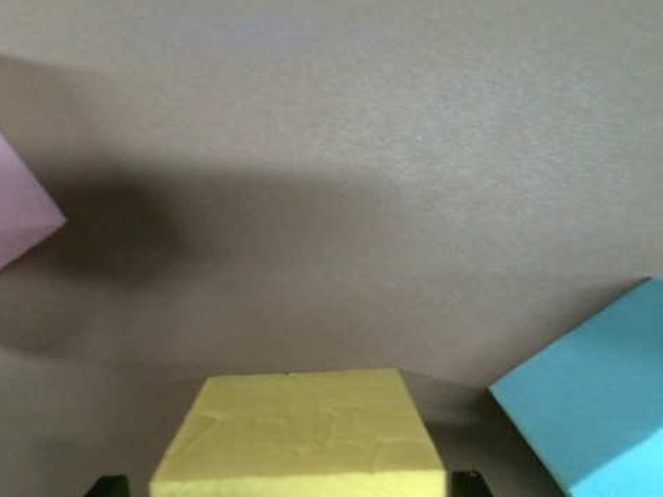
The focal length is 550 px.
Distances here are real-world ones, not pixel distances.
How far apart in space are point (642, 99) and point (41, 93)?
0.172 meters

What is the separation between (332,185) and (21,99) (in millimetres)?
92

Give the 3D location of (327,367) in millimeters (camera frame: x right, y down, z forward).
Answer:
(-1, 37, 169)

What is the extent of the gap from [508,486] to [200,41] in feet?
0.548

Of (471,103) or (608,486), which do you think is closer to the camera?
(608,486)

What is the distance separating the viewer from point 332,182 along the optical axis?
161 millimetres

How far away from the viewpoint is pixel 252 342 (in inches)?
6.57

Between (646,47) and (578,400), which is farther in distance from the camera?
(646,47)

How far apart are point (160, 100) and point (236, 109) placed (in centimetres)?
2.2

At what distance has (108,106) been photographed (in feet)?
0.515

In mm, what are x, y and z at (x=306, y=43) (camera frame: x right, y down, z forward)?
(-7, -57, 156)

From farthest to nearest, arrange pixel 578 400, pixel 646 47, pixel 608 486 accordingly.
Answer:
pixel 646 47 → pixel 578 400 → pixel 608 486

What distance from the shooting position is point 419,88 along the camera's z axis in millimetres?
158

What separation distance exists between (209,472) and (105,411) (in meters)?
0.076

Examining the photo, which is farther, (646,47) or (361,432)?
(646,47)

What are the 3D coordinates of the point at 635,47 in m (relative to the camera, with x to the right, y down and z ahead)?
(0.086, -0.057, 0.158)

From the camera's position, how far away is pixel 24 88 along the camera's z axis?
0.512 ft

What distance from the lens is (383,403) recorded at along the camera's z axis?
0.470 ft

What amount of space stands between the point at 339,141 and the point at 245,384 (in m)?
0.077

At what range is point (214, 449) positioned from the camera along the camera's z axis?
0.119 meters

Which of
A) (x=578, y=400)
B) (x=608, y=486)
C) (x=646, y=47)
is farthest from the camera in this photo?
(x=646, y=47)

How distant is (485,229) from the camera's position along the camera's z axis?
16.4 centimetres

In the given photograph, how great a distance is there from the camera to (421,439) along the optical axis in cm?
12.0
